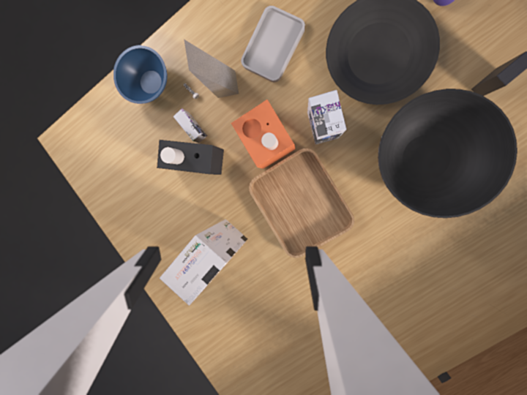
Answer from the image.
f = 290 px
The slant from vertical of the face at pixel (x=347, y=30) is 65°.
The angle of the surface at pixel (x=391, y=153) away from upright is 52°.
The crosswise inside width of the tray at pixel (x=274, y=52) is 2.7 inches.
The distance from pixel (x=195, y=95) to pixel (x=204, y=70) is 4.0 inches.
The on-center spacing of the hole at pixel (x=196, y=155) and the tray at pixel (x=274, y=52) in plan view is 9.0 inches.
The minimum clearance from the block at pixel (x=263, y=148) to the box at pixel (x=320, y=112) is 1.4 inches.
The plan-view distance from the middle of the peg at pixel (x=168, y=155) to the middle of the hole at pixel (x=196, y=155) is 1.3 inches.
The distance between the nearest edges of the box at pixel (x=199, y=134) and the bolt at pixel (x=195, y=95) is 1.0 inches.
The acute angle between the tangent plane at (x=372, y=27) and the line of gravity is 88°.
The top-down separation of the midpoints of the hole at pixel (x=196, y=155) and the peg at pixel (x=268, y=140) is 4.9 inches.
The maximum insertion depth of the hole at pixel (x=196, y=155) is 0.5 inches.
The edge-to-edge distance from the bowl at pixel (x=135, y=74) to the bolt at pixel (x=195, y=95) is 1.2 inches.
